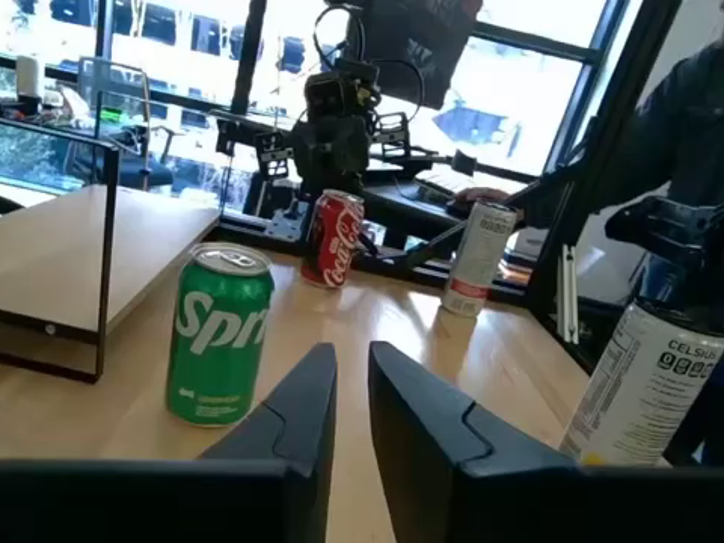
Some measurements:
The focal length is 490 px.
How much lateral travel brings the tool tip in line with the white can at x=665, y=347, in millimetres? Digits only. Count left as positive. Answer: -215
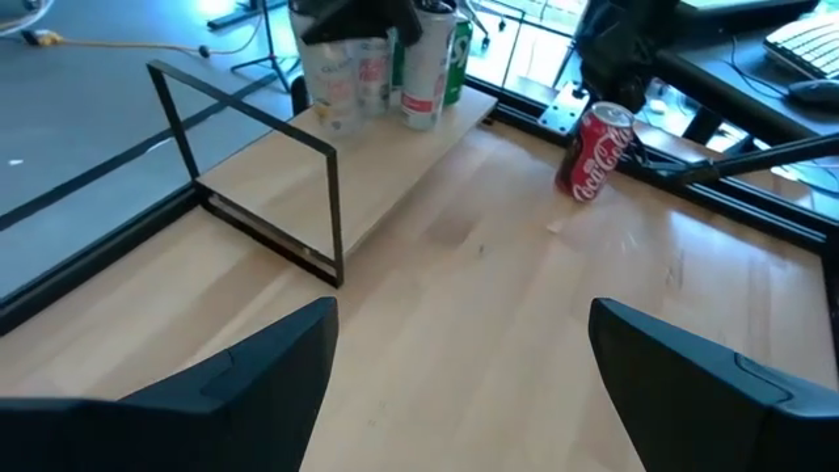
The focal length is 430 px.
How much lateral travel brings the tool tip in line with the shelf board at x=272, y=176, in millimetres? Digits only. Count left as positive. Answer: 185
